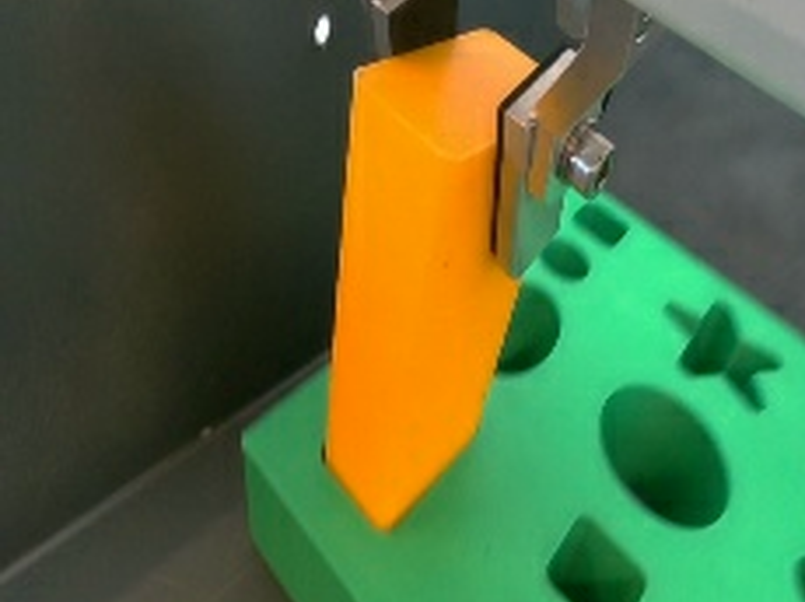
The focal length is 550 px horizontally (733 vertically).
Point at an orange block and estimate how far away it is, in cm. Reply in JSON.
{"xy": [425, 302], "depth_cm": 12.8}
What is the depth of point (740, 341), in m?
0.27
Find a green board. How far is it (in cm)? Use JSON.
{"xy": [593, 533], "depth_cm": 19.2}
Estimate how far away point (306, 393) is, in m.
0.21
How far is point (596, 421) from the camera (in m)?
0.22
